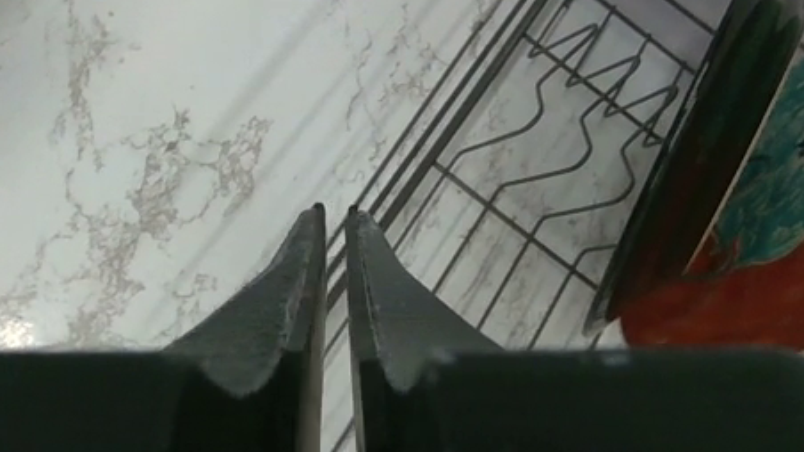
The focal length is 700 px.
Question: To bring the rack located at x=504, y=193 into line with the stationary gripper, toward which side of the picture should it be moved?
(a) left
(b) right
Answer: a

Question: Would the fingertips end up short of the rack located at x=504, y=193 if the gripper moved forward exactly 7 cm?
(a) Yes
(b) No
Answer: a

